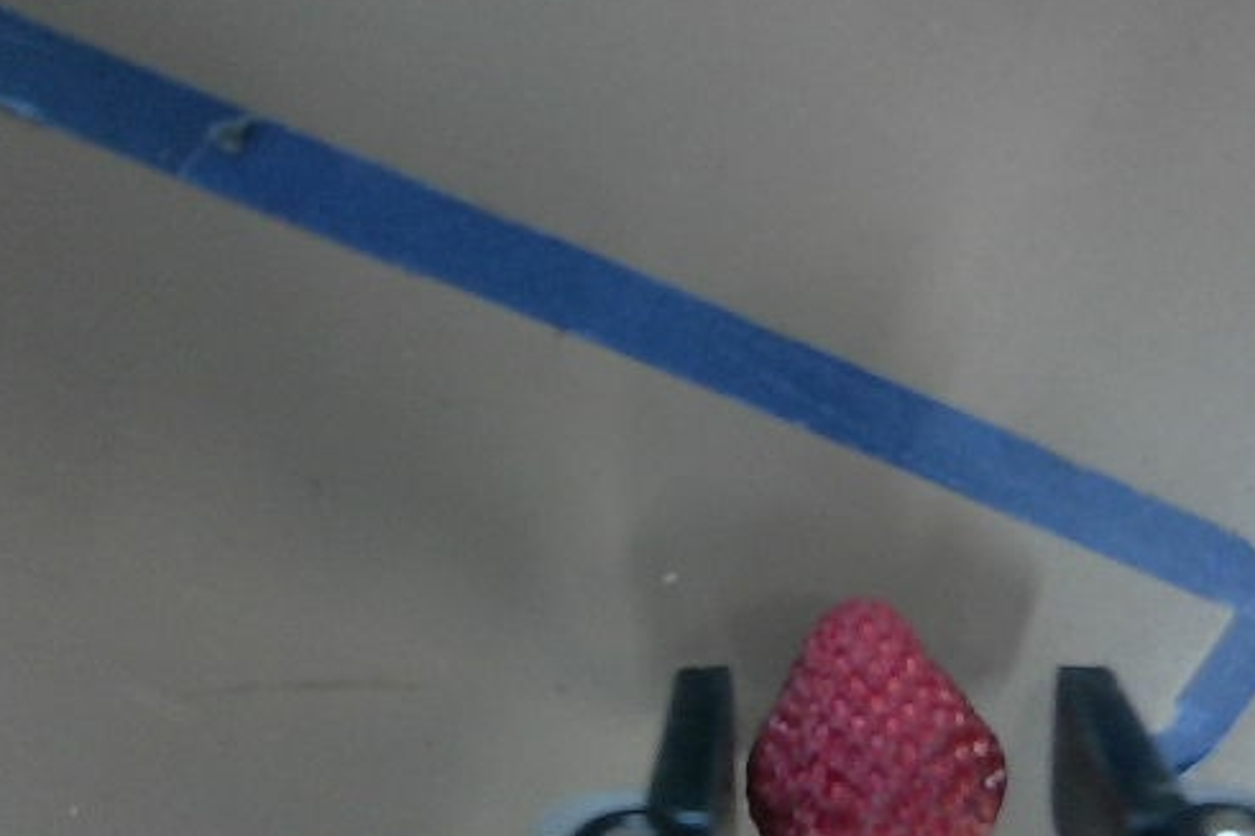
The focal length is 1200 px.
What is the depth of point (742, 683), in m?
0.158
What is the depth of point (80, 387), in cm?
13.4
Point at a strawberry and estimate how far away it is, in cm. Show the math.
Pixel: (872, 773)
Endpoints: (770, 717), (992, 828)
Size in the image = √((992 − 770)² + (828 − 717)²) = 248 px
Actual size ≈ 2.9 cm
Distance = focal length × actual size / size in the image = 1200 × 2.9 / 248 = 14.0 cm
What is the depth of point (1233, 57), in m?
0.129
